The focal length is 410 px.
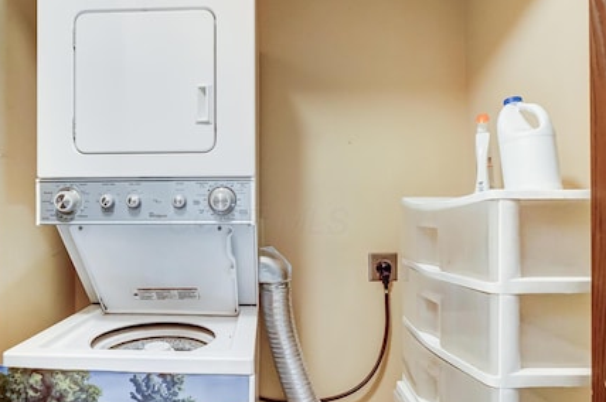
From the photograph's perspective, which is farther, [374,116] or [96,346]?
[374,116]

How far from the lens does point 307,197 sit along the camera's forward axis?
1831 mm

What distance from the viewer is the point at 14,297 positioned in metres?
1.31

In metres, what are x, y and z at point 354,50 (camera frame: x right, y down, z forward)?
(0.21, -0.65, 1.87)

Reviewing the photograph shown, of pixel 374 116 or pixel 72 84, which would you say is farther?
pixel 374 116

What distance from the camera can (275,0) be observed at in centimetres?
186

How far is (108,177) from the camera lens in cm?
125

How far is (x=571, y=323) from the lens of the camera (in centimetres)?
100

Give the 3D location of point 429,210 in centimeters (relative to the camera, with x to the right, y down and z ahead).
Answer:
(38, 3, 131)

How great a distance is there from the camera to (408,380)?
145cm

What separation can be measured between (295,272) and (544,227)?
1026 millimetres

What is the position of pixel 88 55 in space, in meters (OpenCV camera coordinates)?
(-0.67, -0.45, 1.25)

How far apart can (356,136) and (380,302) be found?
0.73m

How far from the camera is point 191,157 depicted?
1.26m

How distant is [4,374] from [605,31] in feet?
4.80

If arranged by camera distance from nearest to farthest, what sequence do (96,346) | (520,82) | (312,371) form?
1. (96,346)
2. (520,82)
3. (312,371)

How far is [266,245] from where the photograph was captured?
1.80m

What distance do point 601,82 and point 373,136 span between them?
3.57 ft

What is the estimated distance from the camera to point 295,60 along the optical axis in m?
1.85

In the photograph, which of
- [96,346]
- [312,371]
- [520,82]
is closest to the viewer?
[96,346]

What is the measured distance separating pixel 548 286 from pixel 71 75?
4.64 ft

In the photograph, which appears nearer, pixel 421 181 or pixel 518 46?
pixel 518 46

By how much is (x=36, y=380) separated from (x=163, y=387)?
32 centimetres
